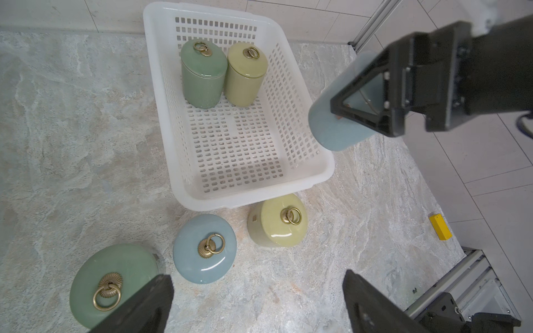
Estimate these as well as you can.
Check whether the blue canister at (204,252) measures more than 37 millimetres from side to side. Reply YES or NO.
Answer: YES.
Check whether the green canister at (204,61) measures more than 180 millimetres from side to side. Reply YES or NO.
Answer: NO.
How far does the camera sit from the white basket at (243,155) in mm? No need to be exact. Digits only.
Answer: 383
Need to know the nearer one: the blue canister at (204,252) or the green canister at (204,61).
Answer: blue canister
